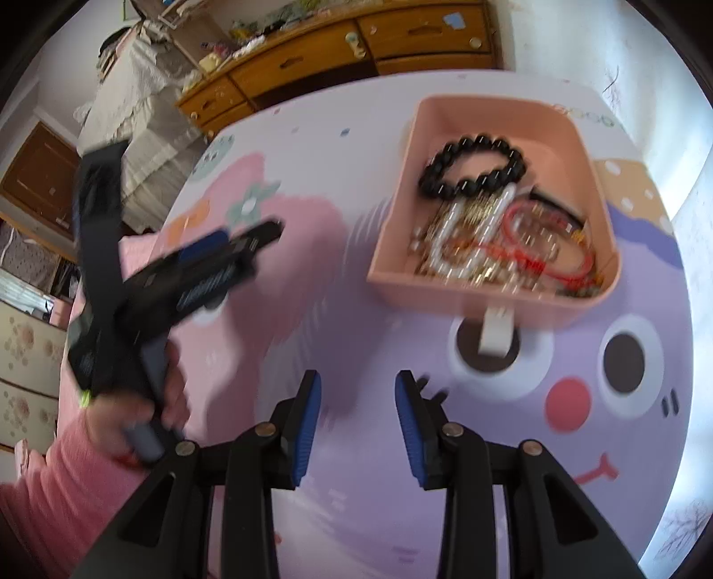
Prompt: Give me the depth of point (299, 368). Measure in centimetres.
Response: 18.7 cm from the camera.

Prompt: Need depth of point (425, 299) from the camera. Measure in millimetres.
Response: It's roughly 144 mm from the lens.

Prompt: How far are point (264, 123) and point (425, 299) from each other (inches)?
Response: Roughly 16.0 in in a straight line.

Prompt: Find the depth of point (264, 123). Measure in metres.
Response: About 0.352 m from the camera.

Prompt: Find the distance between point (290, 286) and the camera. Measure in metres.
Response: Estimated at 0.213 m.

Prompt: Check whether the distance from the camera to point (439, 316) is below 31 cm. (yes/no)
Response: yes

